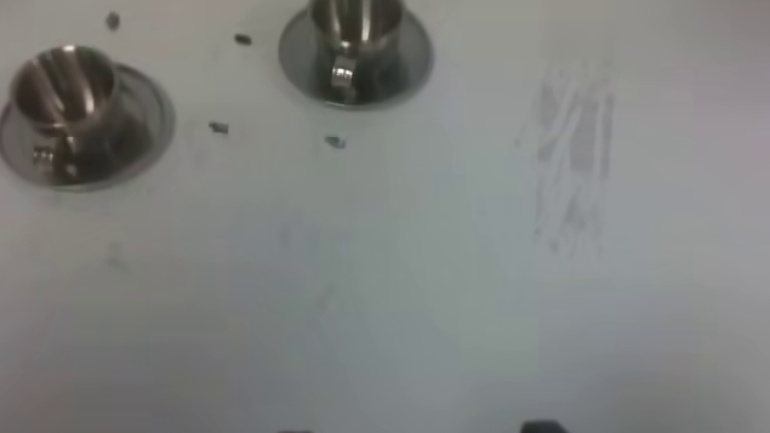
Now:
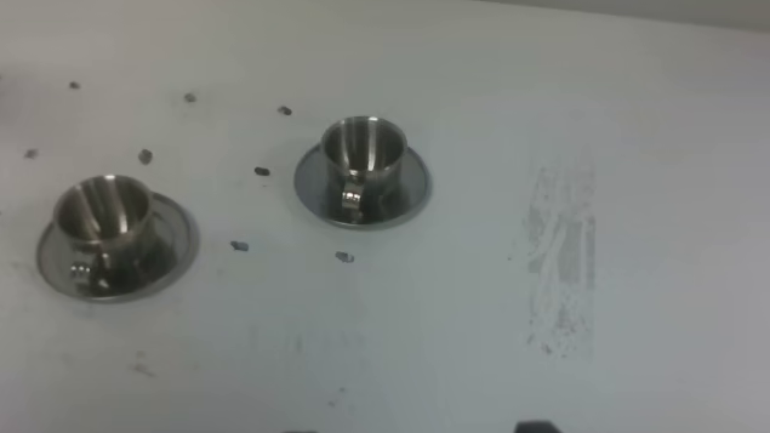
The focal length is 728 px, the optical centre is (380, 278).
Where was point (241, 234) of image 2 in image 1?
[221, 114]
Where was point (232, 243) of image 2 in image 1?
[211, 124]
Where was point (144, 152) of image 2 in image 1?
[112, 15]
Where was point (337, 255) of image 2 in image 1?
[327, 139]
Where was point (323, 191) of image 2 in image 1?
[311, 64]
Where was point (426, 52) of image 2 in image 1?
out of view
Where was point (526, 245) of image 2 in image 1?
[536, 128]
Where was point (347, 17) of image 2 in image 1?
out of view
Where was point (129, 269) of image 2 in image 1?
[98, 153]
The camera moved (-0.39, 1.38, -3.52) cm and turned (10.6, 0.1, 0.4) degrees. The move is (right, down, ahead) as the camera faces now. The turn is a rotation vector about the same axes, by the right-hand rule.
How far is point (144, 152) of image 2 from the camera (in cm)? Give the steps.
In image 1: (112, 15)
Lens distortion: small
With the camera's turn undone = (112, 15) rotated by (-10.6, -0.1, -0.4) degrees = (122, 161)
Disparity in x = 122 - 144 = -22 px
Pixels from centre = 122 - 380 = -258 px
Depth = (focal length · move right - pixels from centre · move ahead) / disparity = (728 · (-0.39) - (-258) · (-3.52)) / (-22) = (-283.92 - 908.16) / (-22) = -1192.08 / (-22) = 54.2 cm
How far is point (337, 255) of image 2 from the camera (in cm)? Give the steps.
In image 1: (327, 139)
Lens distortion: small
With the camera's turn undone = (327, 139) rotated by (-10.6, -0.1, -0.4) degrees = (326, 276)
Disparity in y = 276 - 255 = 21 px
Pixels from centre = 276 - 278 = -2 px
Depth = (focal length · move down - pixels from centre · move ahead) / disparity = (728 · 1.38 - (-2) · (-3.52)) / 21 = (1004.64 - 7.04) / 21 = 997.6 / 21 = 47.5 cm
